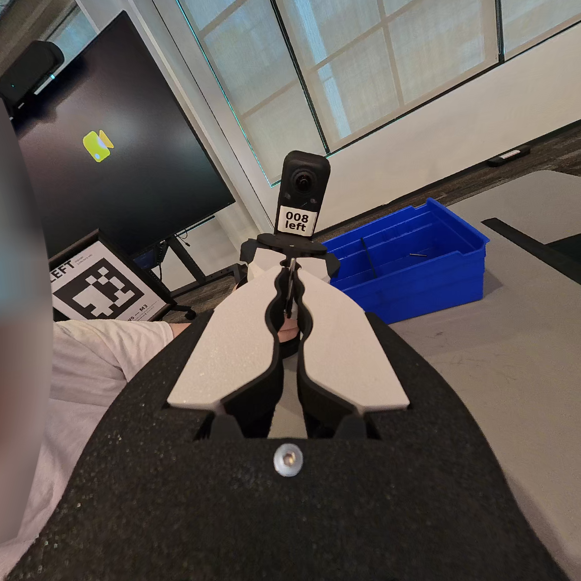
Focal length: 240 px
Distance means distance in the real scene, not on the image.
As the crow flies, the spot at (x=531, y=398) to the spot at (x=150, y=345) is 51 cm.
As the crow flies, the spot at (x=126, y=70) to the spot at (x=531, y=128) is 320 cm.
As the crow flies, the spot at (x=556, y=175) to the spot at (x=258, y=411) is 76 cm.
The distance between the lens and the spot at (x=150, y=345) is 41 cm.
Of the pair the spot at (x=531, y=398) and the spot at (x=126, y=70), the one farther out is the spot at (x=126, y=70).
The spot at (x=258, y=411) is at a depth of 7 cm.
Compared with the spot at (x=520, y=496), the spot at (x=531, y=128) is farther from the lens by 202 cm.
